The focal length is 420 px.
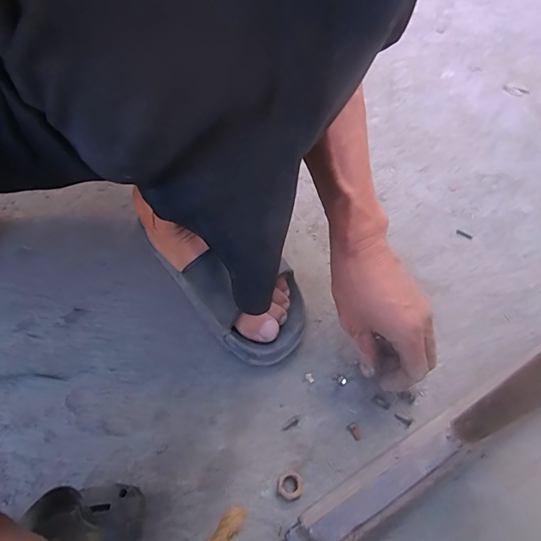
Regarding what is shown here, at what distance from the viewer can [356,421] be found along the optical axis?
40.5 centimetres

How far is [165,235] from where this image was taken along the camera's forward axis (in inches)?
17.67

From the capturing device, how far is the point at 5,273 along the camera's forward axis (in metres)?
0.512

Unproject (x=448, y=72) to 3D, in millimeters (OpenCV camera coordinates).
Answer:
(318, -355, 739)

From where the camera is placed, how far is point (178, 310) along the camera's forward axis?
0.472 metres

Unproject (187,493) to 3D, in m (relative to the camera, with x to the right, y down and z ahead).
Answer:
(-0.071, 0.191, 0.374)

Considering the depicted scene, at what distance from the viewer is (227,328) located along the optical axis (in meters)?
0.433

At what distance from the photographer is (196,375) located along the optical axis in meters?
0.434

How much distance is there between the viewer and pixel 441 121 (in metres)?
0.658

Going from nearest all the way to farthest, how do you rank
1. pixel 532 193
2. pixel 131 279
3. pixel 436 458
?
pixel 436 458 → pixel 131 279 → pixel 532 193

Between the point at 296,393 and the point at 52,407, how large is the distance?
234 millimetres

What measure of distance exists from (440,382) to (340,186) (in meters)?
0.225

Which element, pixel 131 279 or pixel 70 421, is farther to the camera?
pixel 131 279

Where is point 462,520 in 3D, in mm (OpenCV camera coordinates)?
(162, 210, 359)

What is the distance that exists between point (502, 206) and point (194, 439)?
18.91 inches

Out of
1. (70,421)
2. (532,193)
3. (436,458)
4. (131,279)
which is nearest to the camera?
(436,458)

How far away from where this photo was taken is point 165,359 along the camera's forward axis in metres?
0.443

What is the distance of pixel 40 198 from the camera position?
57.2cm

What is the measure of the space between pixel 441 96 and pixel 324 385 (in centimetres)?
54.3

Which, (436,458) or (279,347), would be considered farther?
(279,347)

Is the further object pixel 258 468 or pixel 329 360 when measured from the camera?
pixel 329 360

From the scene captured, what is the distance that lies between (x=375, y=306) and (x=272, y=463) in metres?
0.168

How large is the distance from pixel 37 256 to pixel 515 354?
55.7cm
